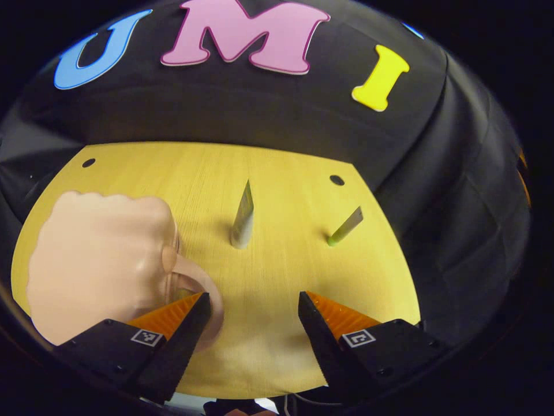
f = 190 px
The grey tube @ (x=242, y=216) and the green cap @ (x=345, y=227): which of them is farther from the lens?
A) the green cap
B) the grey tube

A

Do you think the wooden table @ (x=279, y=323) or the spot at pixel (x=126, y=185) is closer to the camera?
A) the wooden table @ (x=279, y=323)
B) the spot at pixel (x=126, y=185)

A

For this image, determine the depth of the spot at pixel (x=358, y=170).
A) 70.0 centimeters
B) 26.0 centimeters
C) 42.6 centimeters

A

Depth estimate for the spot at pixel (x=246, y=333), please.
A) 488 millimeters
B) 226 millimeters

B

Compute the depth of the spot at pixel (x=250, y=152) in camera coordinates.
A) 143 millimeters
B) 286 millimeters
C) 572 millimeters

C

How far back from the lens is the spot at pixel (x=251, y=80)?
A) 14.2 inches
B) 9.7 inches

A

